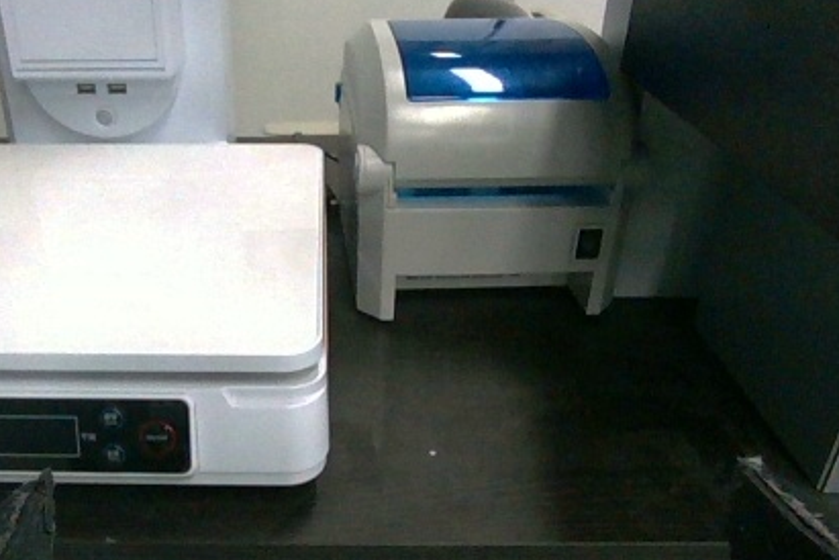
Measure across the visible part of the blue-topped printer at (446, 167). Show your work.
Physical size: about 16.6 cm
Endpoints: (348, 170), (624, 162)
Size in the image = sqrt((624 - 348)^2 + (170 - 162)^2) = 276 px
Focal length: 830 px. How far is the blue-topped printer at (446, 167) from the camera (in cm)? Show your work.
Distance from the camera = focal length * physical size / size in the image = 830 * 16.6 / 276 = 49.9 cm
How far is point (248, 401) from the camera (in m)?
0.375
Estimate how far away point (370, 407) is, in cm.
47.6
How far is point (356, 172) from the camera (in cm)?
50.6
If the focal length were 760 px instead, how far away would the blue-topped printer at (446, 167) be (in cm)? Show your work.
Distance from the camera = focal length * physical size / size in the image = 760 * 16.6 / 276 = 45.7 cm
